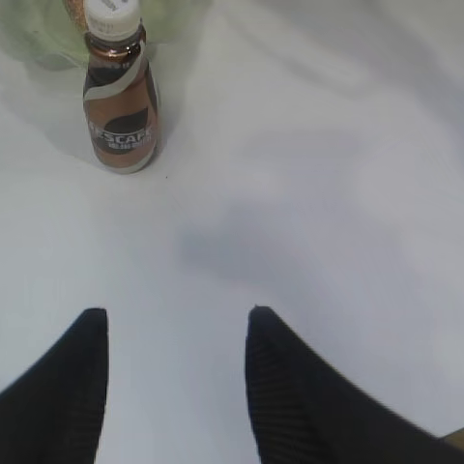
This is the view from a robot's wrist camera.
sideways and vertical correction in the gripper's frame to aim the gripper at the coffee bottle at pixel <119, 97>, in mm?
36 millimetres left, 34 millimetres up.
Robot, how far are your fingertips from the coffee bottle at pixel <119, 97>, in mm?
About 227 millimetres.
